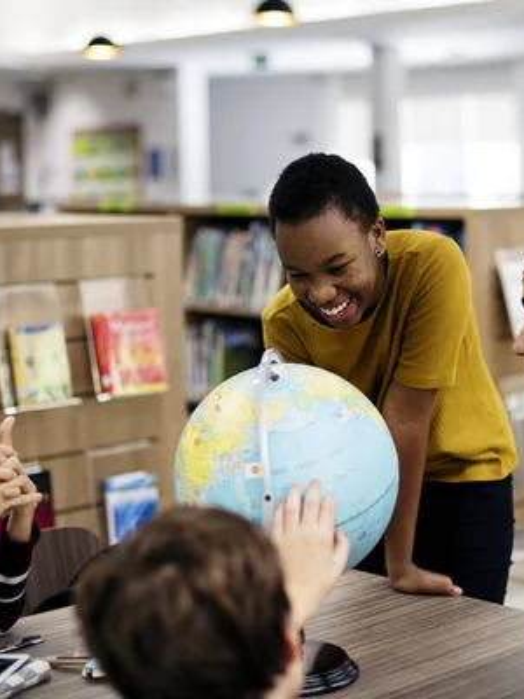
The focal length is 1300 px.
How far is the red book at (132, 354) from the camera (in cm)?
446.1
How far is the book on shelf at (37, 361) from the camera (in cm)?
422.3
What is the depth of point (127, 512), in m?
4.516
